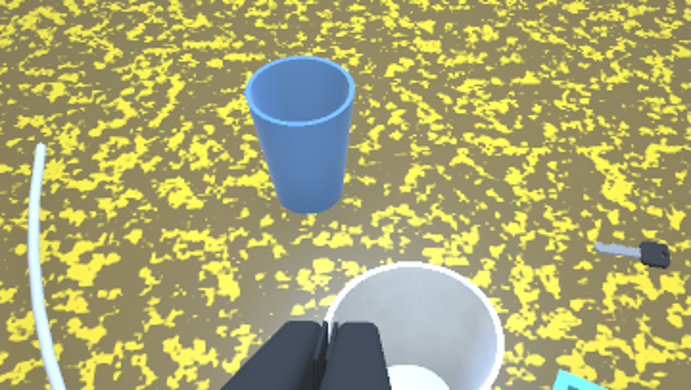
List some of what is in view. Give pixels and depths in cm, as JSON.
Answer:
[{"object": "key", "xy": [643, 252], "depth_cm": 45.4}, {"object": "cup", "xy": [428, 344], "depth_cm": 39.0}]

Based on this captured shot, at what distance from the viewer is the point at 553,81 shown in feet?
1.900

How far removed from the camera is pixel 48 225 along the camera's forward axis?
489 mm

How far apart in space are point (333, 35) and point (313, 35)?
0.017 metres

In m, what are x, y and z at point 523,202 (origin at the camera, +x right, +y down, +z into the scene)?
(0.126, 0.005, 0.490)

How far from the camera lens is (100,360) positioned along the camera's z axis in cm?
41.9

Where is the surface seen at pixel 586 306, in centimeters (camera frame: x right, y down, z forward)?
(15.1, 7.0, 43.1)

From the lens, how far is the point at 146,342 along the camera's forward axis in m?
0.426

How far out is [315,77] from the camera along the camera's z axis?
18.31 inches

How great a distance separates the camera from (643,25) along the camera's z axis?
63.1 cm

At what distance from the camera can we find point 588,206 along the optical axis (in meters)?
0.486

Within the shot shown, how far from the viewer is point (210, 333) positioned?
0.428m
